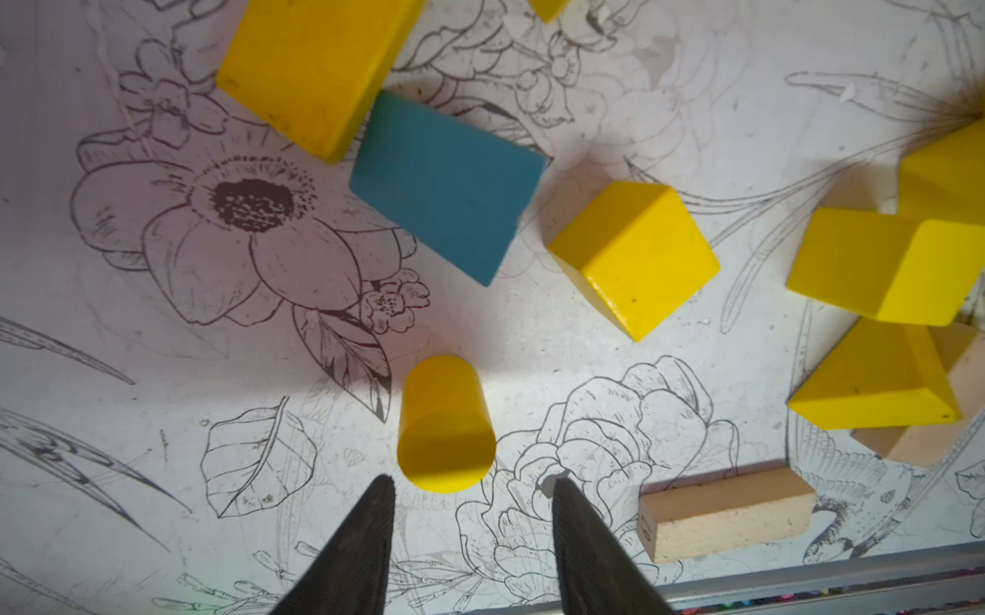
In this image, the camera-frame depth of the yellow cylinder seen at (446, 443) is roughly 10.2 centimeters.
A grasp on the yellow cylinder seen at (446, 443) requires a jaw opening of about 2.7 centimeters.
